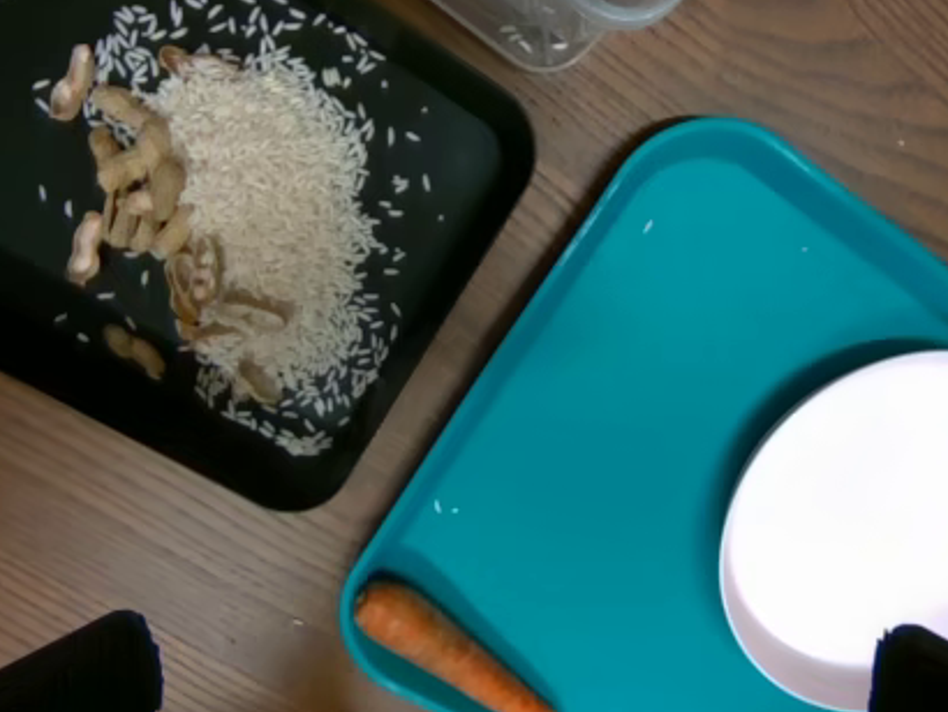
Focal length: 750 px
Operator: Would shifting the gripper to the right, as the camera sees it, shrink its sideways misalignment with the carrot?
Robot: No.
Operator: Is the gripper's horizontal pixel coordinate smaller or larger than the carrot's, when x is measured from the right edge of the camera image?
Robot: Smaller.
